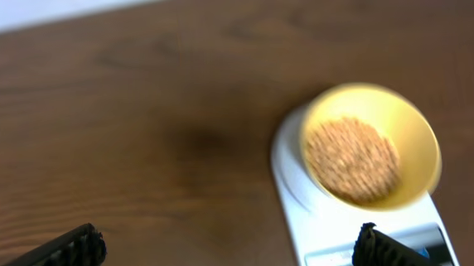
Operator question: is the bowl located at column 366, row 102 on the right of the gripper? Return a boolean.
true
The scale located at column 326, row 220 is to the right of the end effector, true? Return a boolean.
true
How far forward along the approach axis does the scale sit relative to the gripper's fingertips? A rough figure will do.
That'd be 14 centimeters.
